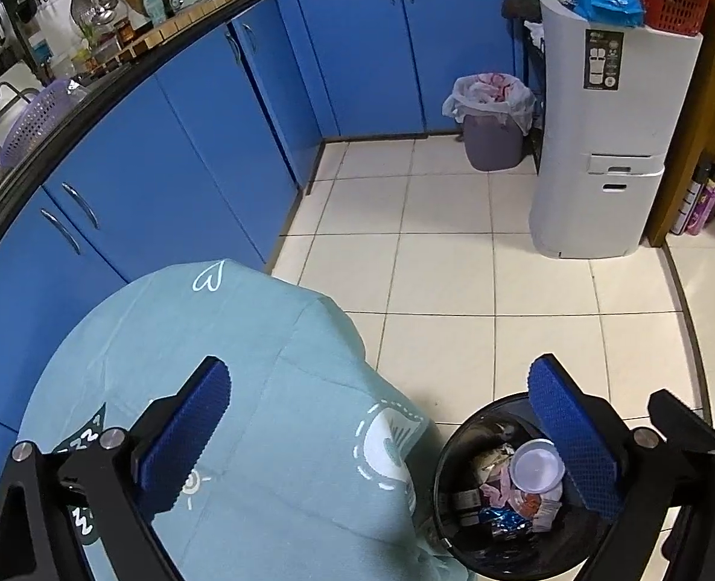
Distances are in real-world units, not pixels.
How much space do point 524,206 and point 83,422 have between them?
1.275 m

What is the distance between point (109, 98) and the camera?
54.1 cm

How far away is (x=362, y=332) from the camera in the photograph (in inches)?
40.31

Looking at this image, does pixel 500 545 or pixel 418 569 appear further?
pixel 500 545

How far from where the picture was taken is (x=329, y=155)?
1561 millimetres

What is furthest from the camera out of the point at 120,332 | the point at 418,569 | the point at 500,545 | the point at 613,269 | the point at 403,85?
the point at 403,85

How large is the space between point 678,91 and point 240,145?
3.815 ft

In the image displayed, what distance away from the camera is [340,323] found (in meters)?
0.355

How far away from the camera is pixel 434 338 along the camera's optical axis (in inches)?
37.82

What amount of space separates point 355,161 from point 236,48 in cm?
71.2

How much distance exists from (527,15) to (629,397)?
1.135 m

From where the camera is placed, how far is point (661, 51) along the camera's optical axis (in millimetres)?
419

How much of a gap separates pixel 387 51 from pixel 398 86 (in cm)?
15.7

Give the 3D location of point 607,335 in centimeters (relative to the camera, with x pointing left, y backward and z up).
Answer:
(-65.6, -82.0, -13.1)

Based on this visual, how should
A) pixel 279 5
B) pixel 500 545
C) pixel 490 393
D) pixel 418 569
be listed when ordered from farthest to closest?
1. pixel 279 5
2. pixel 490 393
3. pixel 500 545
4. pixel 418 569

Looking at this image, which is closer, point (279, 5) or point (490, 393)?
point (490, 393)

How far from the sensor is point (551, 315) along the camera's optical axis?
90.4 cm

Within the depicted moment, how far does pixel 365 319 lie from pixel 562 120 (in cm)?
72.8

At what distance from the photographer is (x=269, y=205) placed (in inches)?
47.26

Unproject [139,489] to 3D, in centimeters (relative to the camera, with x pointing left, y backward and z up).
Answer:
(5.0, -6.5, -4.6)

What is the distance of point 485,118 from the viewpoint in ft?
3.577

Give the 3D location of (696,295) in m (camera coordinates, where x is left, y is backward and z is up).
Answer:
(-0.971, -0.741, -0.039)

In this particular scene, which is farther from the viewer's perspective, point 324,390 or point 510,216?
point 510,216
